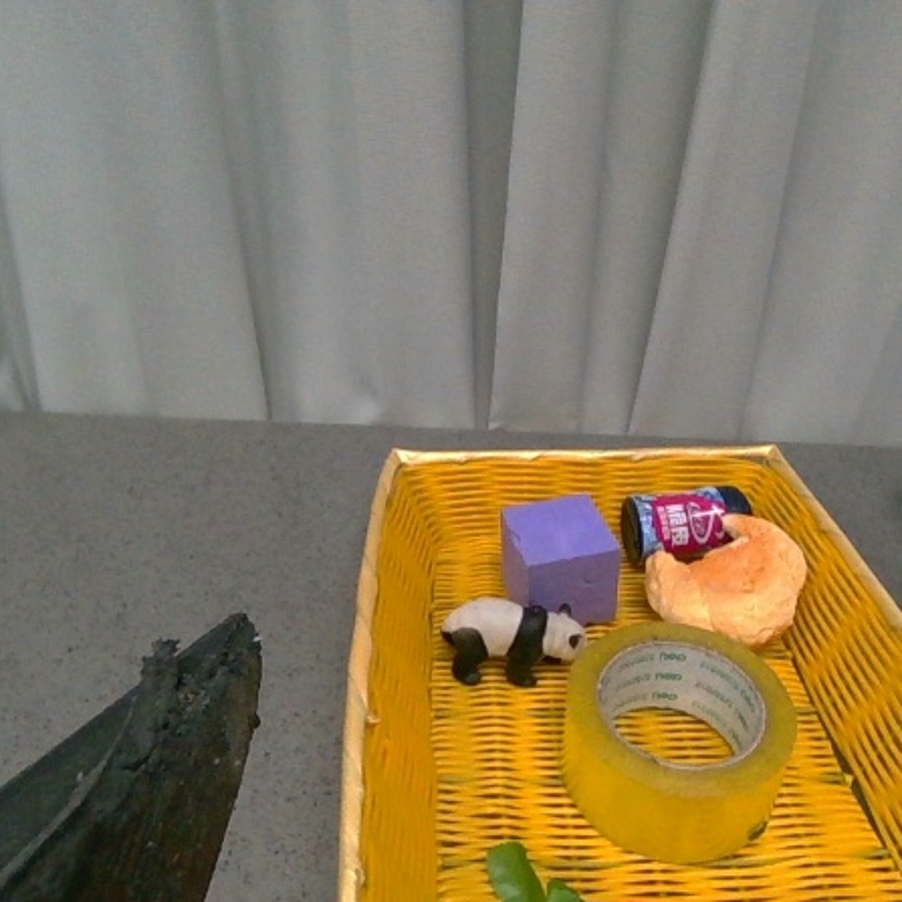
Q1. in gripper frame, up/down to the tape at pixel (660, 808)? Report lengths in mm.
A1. 224 millimeters down.

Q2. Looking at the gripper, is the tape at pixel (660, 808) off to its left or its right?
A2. Right.

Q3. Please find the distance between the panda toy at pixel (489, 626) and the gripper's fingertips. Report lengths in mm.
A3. 342 millimeters.

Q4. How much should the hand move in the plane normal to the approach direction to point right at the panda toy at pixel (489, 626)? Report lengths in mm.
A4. 23 millimeters left; 214 millimeters down.

